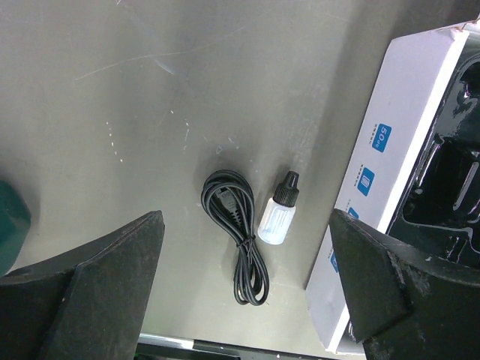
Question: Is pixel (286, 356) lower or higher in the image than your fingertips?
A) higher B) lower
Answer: B)

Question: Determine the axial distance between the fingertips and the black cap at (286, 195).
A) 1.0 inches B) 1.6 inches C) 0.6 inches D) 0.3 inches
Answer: B)

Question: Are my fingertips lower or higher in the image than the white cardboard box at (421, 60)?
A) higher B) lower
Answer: B)

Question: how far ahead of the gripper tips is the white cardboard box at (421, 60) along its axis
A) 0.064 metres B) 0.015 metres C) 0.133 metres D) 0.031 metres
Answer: A)

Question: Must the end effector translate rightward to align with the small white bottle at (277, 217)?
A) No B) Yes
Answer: B)

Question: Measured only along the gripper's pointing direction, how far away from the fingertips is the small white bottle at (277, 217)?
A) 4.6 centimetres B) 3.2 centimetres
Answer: B)

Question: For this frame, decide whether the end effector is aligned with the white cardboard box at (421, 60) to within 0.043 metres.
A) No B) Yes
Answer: A)

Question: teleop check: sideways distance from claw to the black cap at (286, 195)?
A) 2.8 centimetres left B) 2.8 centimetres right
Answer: B)

